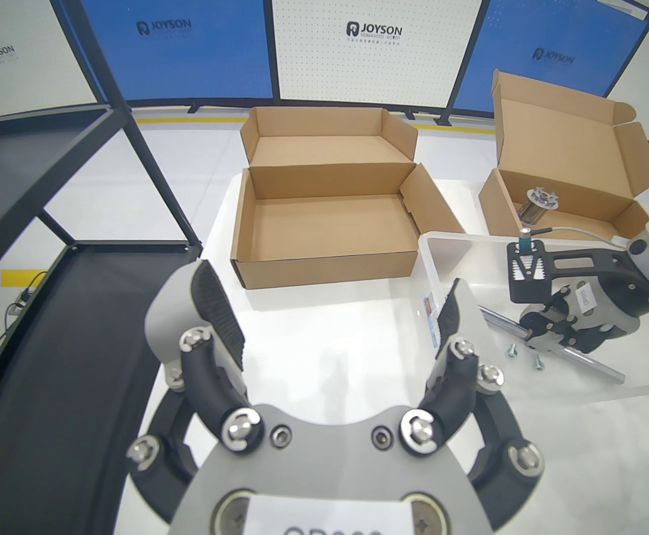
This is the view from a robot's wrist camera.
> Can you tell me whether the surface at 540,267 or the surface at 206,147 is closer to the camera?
The surface at 540,267.
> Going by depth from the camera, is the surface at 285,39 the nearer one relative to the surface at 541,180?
No.
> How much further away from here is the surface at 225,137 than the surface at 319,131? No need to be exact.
1.2 m.
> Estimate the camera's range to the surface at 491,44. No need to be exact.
1.6 m.
